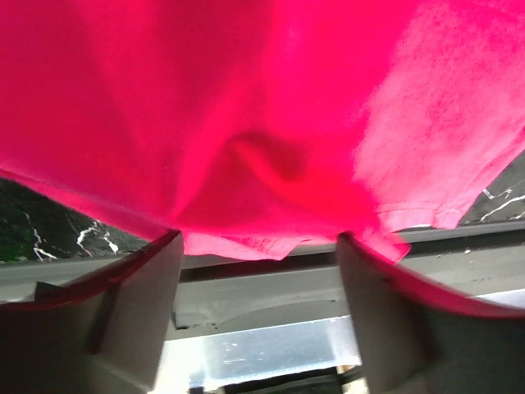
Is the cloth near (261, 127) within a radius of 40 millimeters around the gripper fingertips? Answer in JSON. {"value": false}
